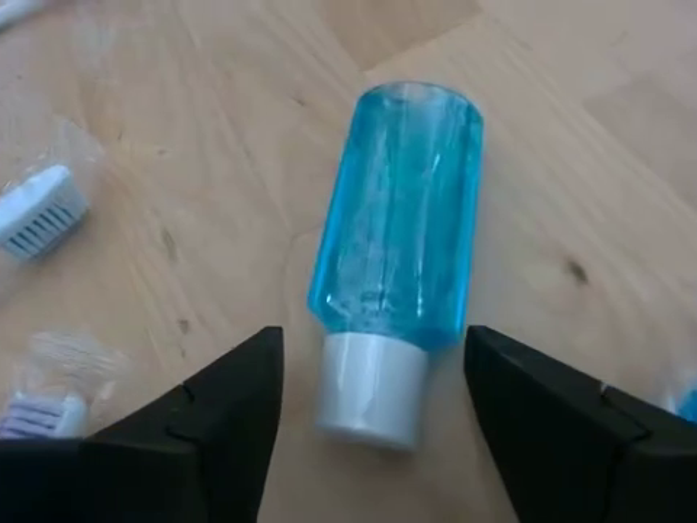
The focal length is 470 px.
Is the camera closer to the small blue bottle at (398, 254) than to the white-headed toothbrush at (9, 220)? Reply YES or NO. YES
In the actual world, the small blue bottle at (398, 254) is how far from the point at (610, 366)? I get 5.5 cm.
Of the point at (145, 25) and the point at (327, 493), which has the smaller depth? The point at (327, 493), it seems.
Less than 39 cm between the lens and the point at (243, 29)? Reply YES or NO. YES
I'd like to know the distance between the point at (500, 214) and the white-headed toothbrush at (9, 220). Somewhere around 13.9 cm.
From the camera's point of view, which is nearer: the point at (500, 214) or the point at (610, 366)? Closer: the point at (610, 366)
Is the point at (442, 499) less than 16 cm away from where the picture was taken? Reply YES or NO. YES
